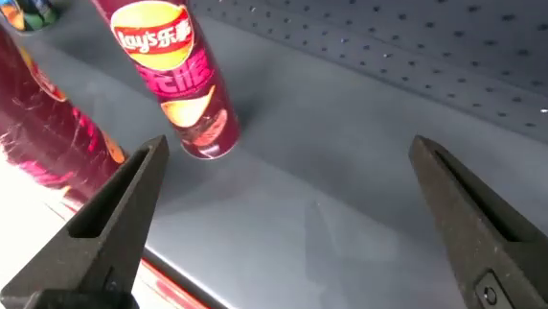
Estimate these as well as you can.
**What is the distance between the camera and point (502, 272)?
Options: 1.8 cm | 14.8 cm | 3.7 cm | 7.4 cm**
7.4 cm

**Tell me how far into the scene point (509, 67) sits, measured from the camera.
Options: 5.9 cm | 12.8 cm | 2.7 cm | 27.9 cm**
27.9 cm

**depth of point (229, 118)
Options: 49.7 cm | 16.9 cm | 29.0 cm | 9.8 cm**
29.0 cm

